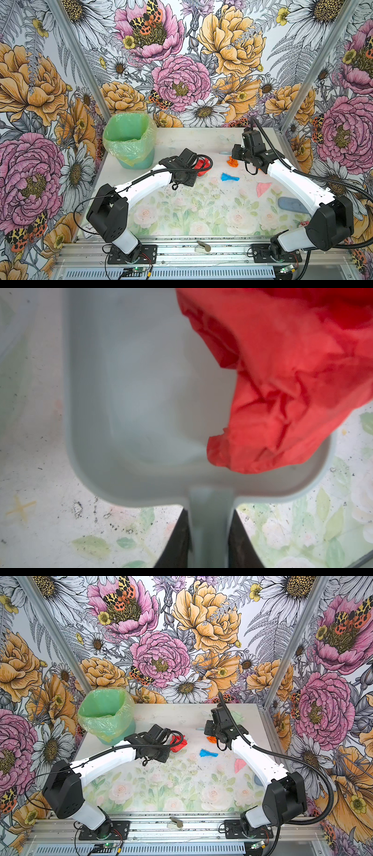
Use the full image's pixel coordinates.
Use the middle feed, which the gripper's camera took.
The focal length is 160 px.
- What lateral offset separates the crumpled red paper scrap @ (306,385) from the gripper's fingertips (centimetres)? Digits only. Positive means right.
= 3.7
